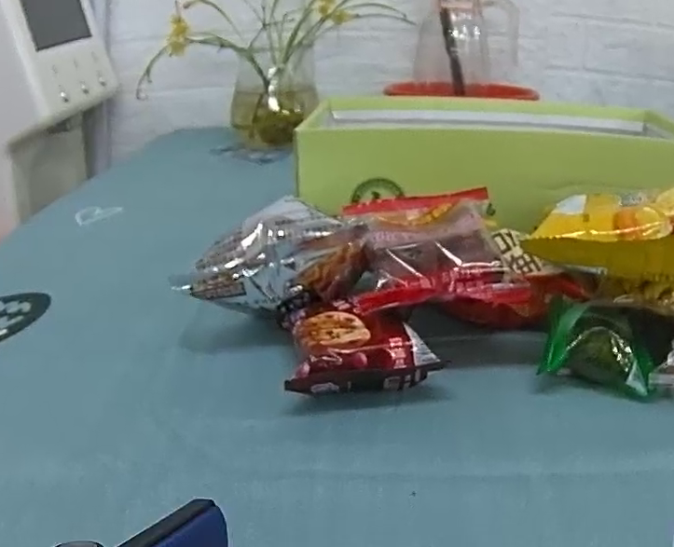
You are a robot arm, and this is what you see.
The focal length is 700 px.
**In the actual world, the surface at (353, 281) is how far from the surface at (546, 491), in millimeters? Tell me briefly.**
Measured point to point, the surface at (353, 281) and the surface at (546, 491) are 145 mm apart.

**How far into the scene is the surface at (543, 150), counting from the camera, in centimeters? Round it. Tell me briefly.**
The distance from the camera to the surface at (543, 150) is 42 cm.

